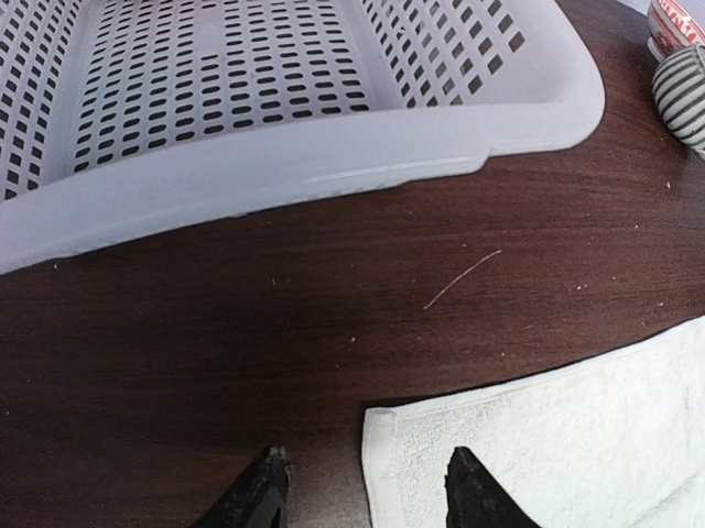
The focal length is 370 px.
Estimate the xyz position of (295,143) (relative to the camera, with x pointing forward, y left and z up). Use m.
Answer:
(0.069, 0.013, 0.026)

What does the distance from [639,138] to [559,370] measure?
22.1 cm

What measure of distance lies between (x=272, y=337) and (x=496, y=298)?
112 mm

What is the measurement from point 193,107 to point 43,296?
13.0 cm

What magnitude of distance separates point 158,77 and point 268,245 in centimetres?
12.9

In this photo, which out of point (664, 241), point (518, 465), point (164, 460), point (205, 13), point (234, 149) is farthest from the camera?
point (664, 241)

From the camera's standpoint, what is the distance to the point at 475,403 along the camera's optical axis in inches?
6.58

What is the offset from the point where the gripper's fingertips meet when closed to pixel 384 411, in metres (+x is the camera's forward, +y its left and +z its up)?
(0.067, -0.009, -0.009)

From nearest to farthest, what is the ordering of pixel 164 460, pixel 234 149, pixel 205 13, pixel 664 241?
pixel 234 149 → pixel 164 460 → pixel 205 13 → pixel 664 241

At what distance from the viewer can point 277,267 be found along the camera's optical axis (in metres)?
0.168

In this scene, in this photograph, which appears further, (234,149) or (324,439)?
(324,439)

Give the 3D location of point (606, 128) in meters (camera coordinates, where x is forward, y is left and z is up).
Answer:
(0.233, -0.193, 0.116)

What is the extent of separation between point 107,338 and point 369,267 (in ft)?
0.435

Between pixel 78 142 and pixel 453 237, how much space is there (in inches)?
8.65

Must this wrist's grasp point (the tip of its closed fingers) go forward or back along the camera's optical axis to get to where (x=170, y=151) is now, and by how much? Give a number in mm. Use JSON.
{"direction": "back", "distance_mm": 28}

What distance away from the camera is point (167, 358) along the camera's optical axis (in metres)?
0.151

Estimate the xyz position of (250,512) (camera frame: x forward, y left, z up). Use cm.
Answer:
(6.2, 2.2, -4.8)

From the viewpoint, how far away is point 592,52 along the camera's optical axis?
260mm

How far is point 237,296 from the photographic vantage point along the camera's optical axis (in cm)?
16.3

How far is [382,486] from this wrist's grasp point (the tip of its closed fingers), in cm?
7.4

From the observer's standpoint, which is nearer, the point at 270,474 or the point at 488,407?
the point at 270,474

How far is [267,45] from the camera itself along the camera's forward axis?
0.191m

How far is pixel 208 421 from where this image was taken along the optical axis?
0.147 metres

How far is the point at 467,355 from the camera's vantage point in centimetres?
17.3

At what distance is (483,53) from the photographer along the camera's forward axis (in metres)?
0.124

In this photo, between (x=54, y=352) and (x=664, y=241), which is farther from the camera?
(x=664, y=241)

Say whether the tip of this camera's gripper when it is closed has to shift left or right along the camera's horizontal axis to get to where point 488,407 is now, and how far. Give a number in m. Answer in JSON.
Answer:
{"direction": "right", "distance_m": 0.061}
